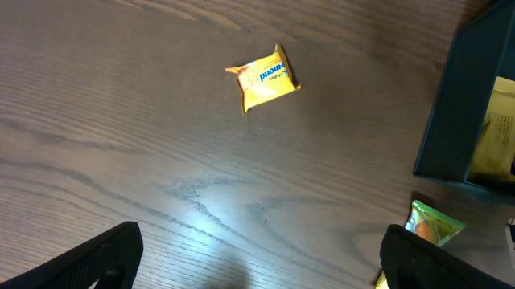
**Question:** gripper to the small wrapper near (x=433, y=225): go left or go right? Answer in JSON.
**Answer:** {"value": "right"}

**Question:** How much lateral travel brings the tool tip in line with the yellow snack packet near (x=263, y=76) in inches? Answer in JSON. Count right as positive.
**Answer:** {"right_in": 0.2}

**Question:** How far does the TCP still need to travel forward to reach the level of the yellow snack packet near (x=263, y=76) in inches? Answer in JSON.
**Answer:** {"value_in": 9.1}

